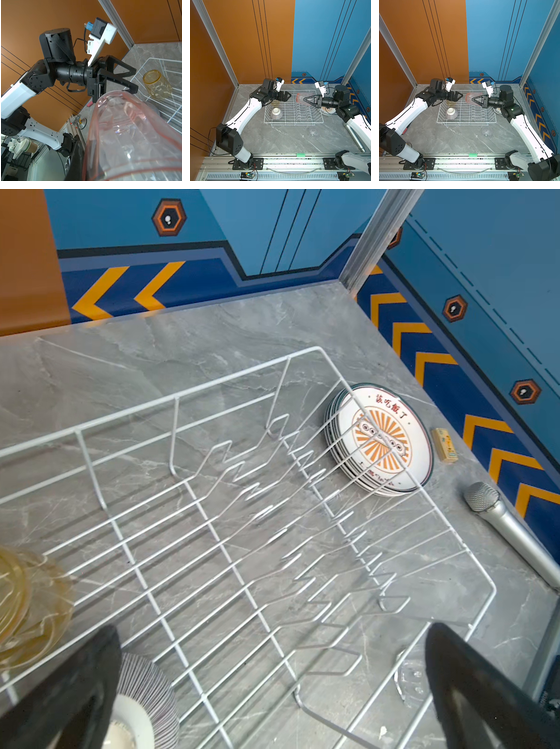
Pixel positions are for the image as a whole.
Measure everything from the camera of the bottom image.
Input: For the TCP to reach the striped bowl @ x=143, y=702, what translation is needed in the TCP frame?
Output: Shift 9.4 centimeters to the left, 16.1 centimeters down and 7.2 centimeters forward.
